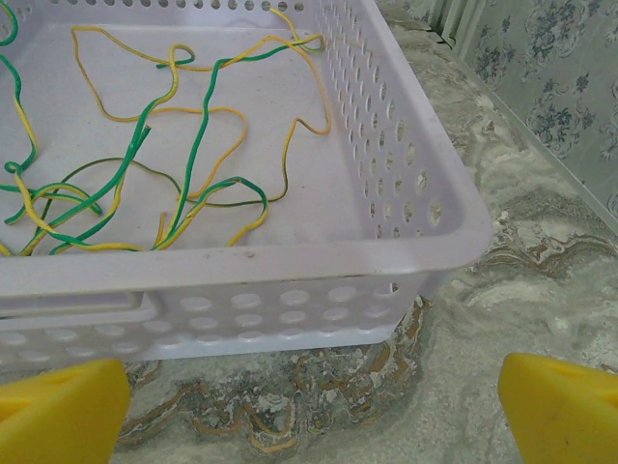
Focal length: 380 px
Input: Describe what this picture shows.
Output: A pale lilac plastic basket holding loose green and yellow wires sits on a marble-patterned surface beside a floral-patterned wall, with two yellow gripper fingers at the bottom edge.
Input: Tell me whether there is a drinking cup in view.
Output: No, there isn't.
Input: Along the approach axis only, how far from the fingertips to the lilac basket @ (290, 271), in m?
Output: 0.017 metres
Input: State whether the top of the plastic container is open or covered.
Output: The top of the container is open.
